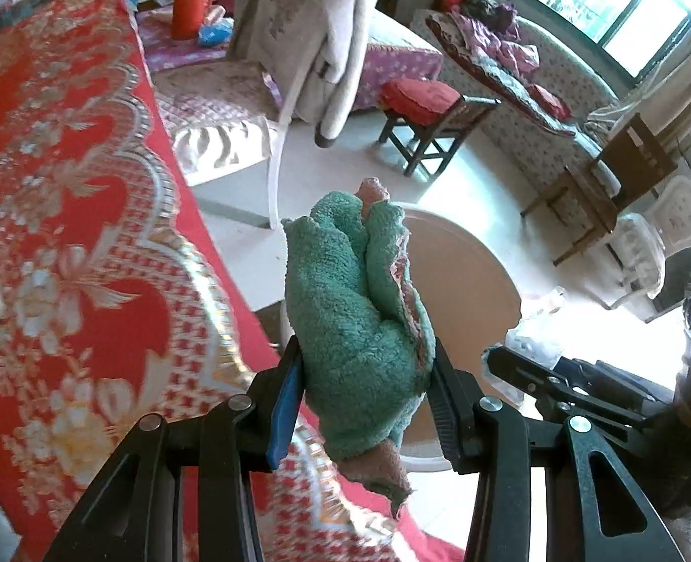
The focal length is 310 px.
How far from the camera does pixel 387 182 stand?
1.345 metres

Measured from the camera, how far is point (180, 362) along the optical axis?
0.157 m

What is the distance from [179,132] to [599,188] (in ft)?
6.495

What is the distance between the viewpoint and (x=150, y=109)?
9.41 inches

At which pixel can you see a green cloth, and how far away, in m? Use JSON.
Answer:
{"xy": [356, 315], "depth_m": 0.104}

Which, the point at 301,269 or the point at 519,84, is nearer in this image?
the point at 301,269

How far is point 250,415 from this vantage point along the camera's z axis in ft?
0.245

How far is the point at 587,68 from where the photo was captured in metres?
1.438

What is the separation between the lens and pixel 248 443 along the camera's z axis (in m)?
0.067

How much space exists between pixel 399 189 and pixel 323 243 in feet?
4.318

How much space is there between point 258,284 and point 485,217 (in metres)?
1.148

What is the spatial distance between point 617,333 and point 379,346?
218.9 cm

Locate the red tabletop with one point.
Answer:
[66,224]

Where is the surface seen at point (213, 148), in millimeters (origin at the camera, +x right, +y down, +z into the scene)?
(-305, -298, 620)

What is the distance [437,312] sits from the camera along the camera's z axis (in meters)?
0.434

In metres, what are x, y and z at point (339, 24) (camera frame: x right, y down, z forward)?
(-0.019, -0.457, 0.418)

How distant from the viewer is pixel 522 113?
1.551 m

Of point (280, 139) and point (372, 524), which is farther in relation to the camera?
point (280, 139)

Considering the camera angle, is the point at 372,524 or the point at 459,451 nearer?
the point at 459,451
